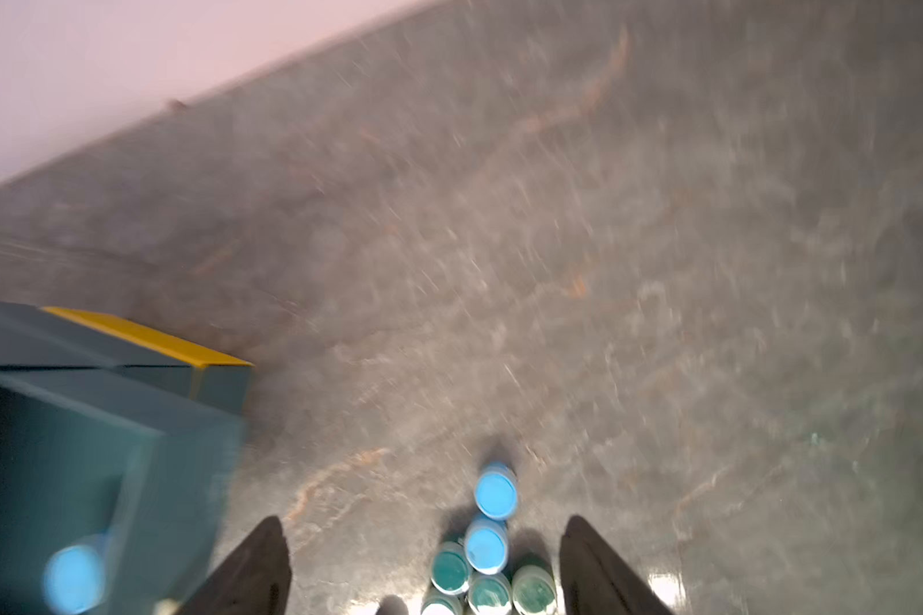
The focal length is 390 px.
Question: Does reaching the light-blue plastic paint jar at (487, 533) mean moving the hand left or right?
Answer: Right.

Question: How far to go forward till I'm level with the light-blue plastic paint jar at (487, 533), in cm?
Answer: 14.3 cm.

